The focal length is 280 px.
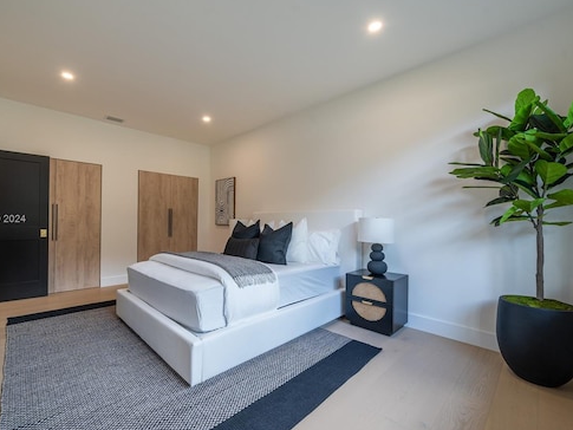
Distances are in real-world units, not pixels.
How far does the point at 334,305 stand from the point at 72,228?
13.0ft

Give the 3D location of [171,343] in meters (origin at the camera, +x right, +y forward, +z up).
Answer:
(-0.84, 1.87, -0.92)

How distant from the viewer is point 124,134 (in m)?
4.45

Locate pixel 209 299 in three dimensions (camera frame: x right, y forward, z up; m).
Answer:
(-0.56, 1.89, -0.60)

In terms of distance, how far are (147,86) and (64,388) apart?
10.2 feet

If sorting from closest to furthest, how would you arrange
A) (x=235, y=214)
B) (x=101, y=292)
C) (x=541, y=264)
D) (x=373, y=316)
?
(x=541, y=264), (x=373, y=316), (x=101, y=292), (x=235, y=214)

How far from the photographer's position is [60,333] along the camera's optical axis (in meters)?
2.33

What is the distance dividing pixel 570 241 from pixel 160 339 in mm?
3194

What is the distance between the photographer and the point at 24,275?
3.27m

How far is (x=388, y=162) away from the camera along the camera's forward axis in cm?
326

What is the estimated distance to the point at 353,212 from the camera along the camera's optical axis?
3.39 meters

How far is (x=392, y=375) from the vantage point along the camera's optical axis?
208 cm

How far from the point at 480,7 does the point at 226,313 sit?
2.99 m

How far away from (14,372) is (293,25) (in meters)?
3.39

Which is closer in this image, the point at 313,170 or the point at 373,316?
the point at 373,316

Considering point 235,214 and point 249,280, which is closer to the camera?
point 249,280

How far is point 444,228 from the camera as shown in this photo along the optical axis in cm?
288

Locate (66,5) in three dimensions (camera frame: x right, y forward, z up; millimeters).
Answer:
(-1674, 1909, 1585)

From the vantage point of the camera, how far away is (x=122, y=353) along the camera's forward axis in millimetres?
2068

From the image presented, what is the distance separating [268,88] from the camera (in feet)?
11.2

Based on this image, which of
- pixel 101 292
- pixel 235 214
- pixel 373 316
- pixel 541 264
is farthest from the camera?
pixel 235 214

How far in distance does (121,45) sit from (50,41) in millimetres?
623

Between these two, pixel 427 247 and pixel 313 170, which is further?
pixel 313 170
